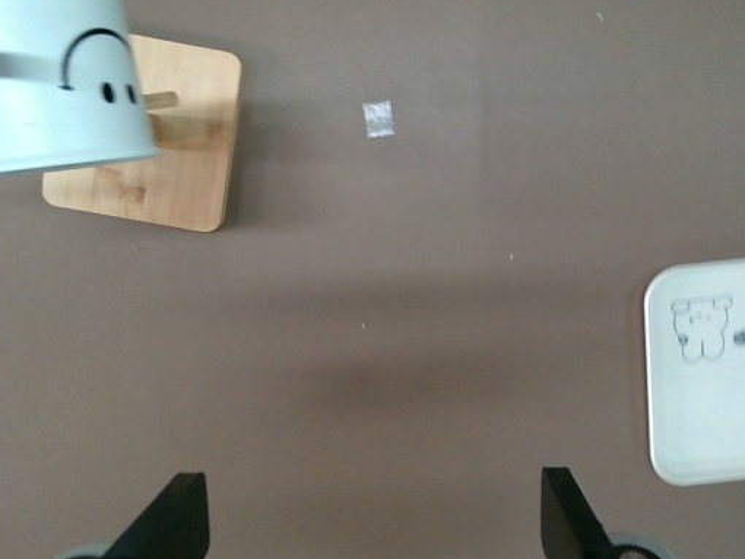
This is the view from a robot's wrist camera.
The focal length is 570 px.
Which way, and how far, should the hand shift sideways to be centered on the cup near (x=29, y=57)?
The lateral shift required before the jaws line up with the cup near (x=29, y=57) is 14.6 centimetres left.
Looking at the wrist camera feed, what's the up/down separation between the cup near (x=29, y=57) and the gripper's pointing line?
Looking through the wrist camera, the vertical separation between the gripper's forward line and the cup near (x=29, y=57) is 14.2 centimetres up.
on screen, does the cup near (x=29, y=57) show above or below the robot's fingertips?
In the frame, the cup near (x=29, y=57) is above the robot's fingertips.
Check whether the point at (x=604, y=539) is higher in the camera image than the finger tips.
No.
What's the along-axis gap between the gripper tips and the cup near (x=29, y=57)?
In the pointing direction, the distance still to close between the jaws and the cup near (x=29, y=57) is 7.7 centimetres.
